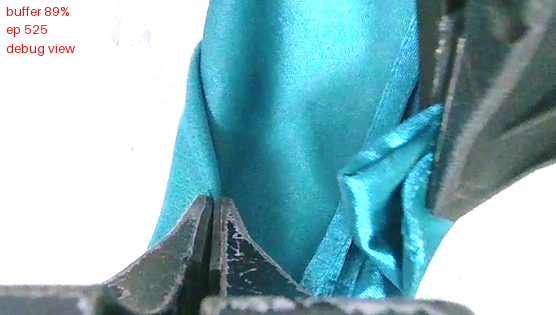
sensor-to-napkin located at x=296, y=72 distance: 16 centimeters.
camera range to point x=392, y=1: 15 centimeters.
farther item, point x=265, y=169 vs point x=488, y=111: Point x=265, y=169.
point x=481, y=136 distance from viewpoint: 11 centimeters.
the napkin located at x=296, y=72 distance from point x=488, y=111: 7 centimeters.
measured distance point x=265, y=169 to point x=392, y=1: 7 centimeters.
